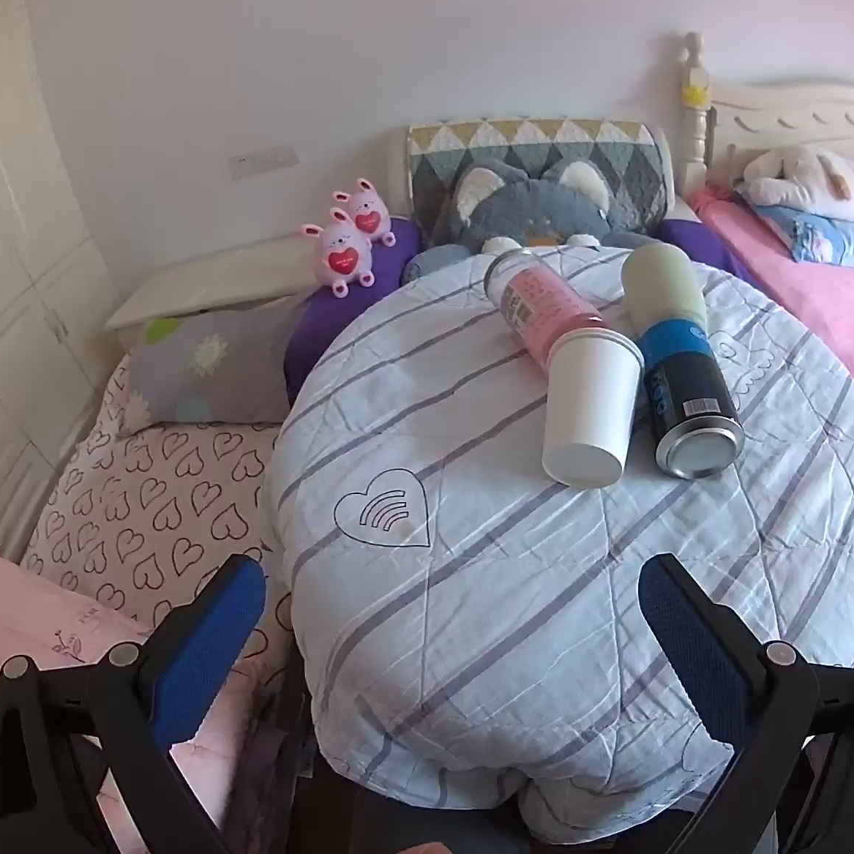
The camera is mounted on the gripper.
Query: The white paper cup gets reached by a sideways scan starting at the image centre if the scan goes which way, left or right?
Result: right
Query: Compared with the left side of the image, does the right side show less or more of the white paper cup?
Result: more
